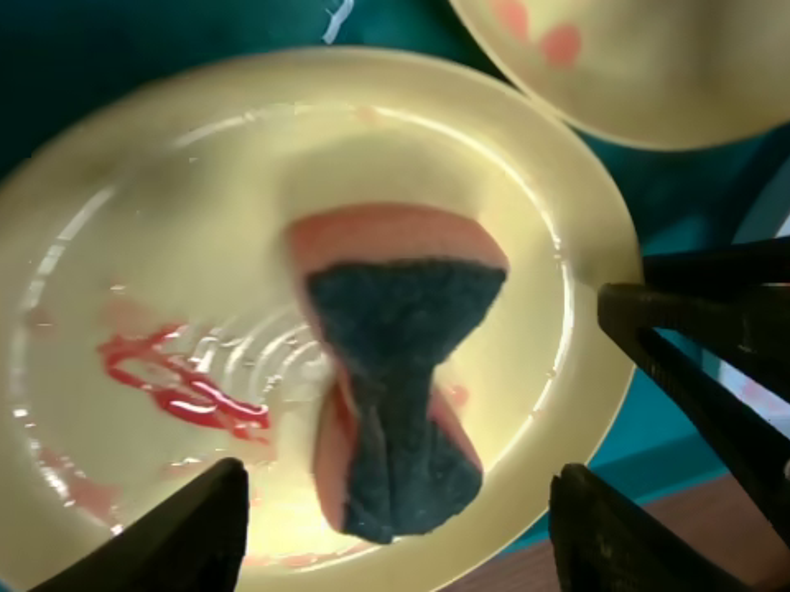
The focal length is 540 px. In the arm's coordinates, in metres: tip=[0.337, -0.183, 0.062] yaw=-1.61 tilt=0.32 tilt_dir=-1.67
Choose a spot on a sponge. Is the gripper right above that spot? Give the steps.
Sponge: pixel (392, 352)
Going straight down, the gripper lands at: (348, 371)
Error right in the image ≈ 0.010 m
Error up in the image ≈ 0.005 m
Image right, in the arm's axes = (cos(yaw), sin(yaw)) = (cos(-1.61), sin(-1.61)) = (-0.039, -0.999)
Image up, in the arm's axes = (-sin(yaw), cos(yaw)) = (0.999, -0.039)
Move = error right · image right + error up · image up = 0.010 · (-0.039, -0.999) + 0.005 · (0.999, -0.039) = (0.005, -0.010) m
New position = tip + move = (0.337, -0.183) + (0.005, -0.010) = (0.342, -0.193) m
Distance to move = √(0.005² + (-0.010)²) = 0.011 m
Lined up (within 0.02 m)? 0.011 < 0.02, so yes
